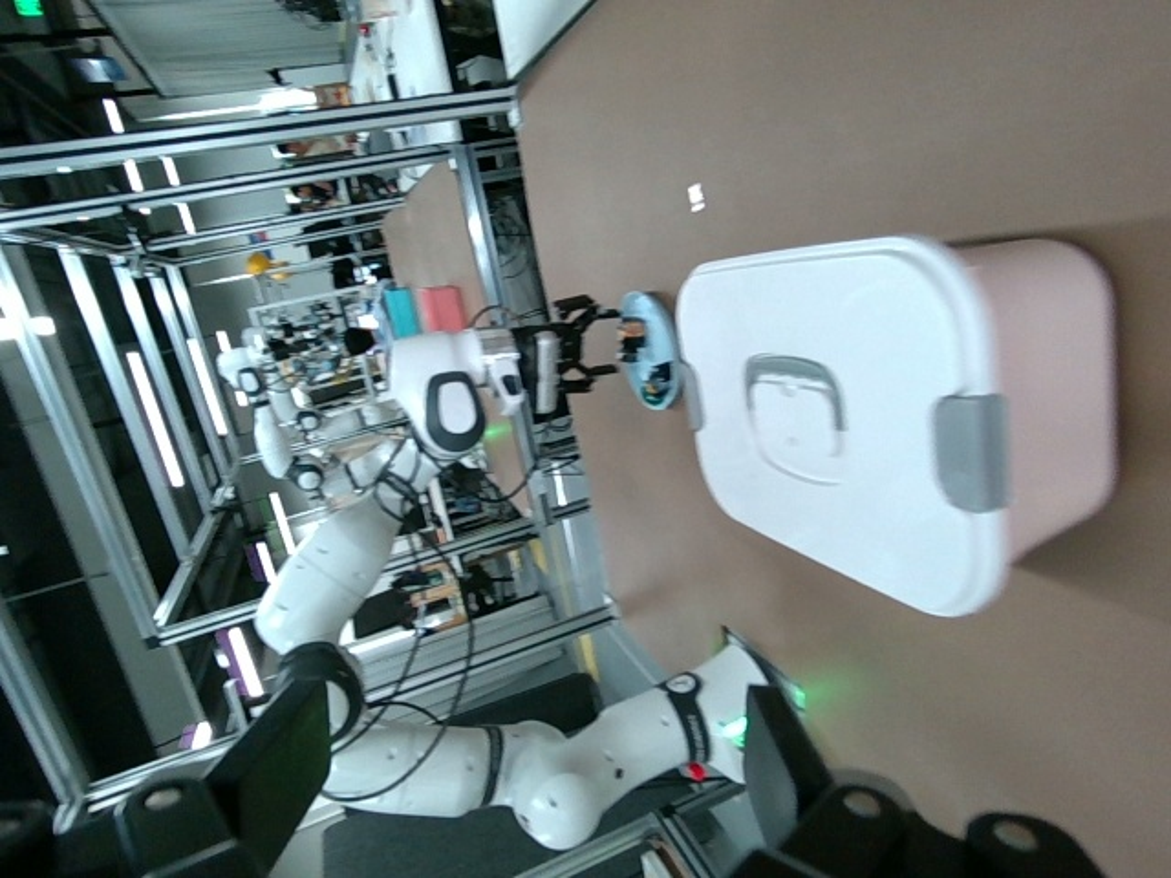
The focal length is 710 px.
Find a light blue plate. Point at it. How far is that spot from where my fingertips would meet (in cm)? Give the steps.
Where the fingertips would meet: at (543, 699), depth: about 16.4 cm
Light blue plate: at (641, 306), depth: about 106.1 cm
Ahead = object depth - fingertip depth = 106.1 - 16.4 = 89.7 cm
Right of the fingertips: about 8.7 cm
Down from the fingertips: about -26.3 cm
Total distance = sqrt(ahead^2 + right^2 + down^2) = sqrt(89.7^2 + 8.7^2 + (-26.3)^2) = 93.9 cm
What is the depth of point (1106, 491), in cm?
46.1
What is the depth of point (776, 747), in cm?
12.1
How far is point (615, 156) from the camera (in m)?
1.05
